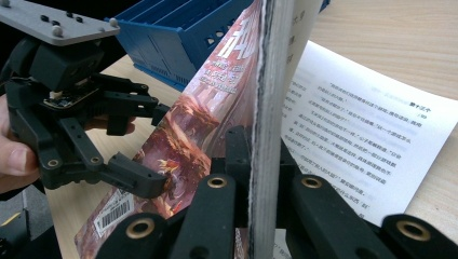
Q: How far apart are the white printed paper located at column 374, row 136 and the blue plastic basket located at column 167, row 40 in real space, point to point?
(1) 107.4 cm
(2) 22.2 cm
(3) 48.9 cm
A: (2)
